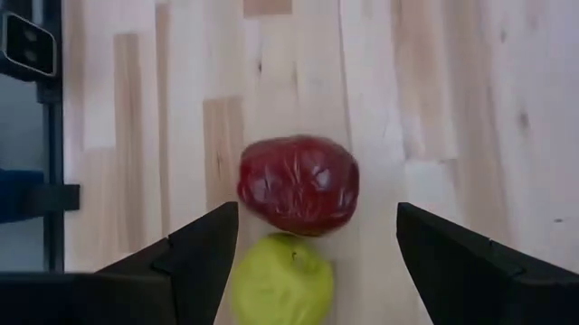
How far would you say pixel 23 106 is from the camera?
28.8cm

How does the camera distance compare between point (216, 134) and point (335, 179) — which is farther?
point (216, 134)

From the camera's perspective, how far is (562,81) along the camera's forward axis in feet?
0.807

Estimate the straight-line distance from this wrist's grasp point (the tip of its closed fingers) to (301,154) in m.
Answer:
0.093

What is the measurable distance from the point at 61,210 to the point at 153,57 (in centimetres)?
16.9

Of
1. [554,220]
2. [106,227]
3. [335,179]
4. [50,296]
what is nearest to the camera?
[50,296]

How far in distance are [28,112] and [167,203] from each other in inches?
6.71

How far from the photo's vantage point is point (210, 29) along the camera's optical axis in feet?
0.912

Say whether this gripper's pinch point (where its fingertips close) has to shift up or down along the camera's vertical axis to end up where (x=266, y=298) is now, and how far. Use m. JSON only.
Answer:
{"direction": "down", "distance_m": 0.069}

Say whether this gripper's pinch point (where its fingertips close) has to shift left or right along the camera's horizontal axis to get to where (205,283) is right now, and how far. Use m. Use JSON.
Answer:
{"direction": "left", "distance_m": 0.033}

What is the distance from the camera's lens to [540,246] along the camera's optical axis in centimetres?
23.9

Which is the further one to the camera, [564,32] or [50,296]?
[564,32]

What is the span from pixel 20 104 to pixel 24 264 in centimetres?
15.7

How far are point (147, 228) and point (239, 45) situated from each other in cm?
19.1

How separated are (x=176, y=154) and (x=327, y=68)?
0.525 feet

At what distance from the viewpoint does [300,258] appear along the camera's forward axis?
0.684 feet

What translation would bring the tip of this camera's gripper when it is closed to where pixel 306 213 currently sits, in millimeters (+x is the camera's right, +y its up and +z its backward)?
(0, -14, -82)

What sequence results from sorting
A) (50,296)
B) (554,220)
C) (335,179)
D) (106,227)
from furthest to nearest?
(106,227) → (554,220) → (335,179) → (50,296)

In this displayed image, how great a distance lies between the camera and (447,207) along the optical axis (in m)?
0.248

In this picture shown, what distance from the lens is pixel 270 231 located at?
0.260 metres

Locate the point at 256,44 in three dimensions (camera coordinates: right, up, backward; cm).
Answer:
(-3.1, 11.1, -27.3)

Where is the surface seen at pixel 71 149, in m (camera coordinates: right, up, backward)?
(-0.212, 0.014, -0.282)

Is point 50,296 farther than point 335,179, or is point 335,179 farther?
point 335,179

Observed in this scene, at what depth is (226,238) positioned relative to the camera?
0.092 metres

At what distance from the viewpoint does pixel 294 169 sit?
196 millimetres

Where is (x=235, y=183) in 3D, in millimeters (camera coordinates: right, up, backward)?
(-49, -18, -266)

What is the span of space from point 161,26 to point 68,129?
136 mm
